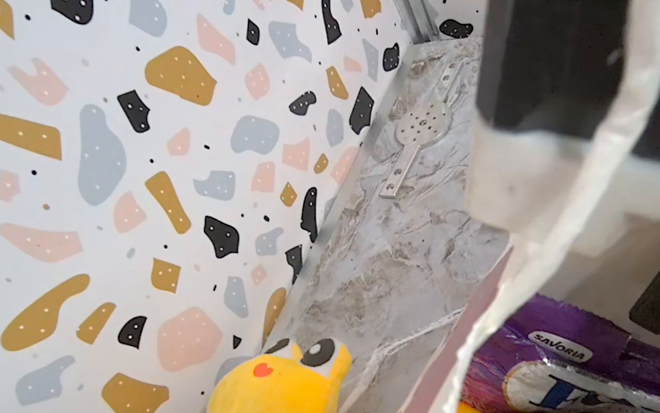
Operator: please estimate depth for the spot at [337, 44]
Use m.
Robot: 0.645 m.
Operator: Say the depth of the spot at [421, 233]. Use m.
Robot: 0.502 m.
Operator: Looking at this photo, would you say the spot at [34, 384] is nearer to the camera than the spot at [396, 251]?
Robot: Yes.
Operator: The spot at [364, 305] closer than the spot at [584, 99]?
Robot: No.
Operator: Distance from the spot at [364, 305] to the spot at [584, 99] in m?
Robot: 0.432 m.
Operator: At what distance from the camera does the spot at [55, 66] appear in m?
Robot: 0.423 m.
